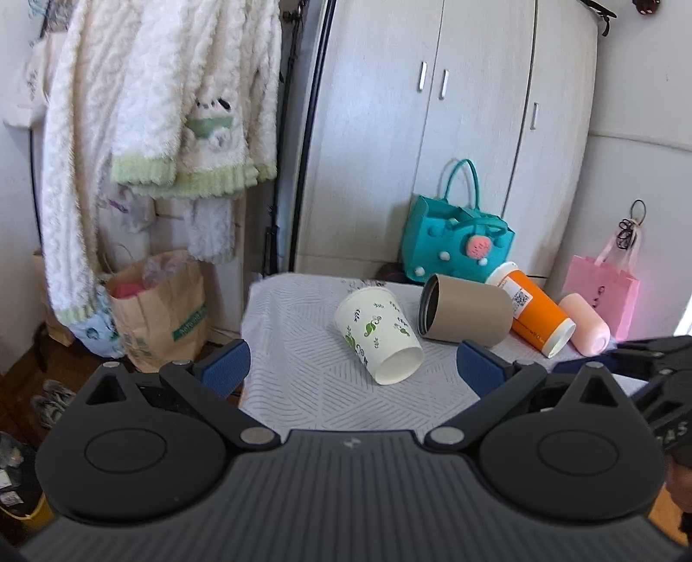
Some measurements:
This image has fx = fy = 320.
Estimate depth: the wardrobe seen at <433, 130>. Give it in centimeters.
The camera is 88.1 centimeters from the wardrobe seen at <433, 130>.
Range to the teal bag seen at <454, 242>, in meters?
I'd estimate 0.817 meters.
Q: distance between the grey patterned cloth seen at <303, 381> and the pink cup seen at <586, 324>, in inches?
They're about 15.6 inches apart.
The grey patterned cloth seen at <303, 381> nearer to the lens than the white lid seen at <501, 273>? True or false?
True.
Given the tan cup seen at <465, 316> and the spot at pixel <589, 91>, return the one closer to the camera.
The tan cup seen at <465, 316> is the nearer one.
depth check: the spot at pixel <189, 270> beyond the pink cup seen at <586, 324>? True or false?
True.
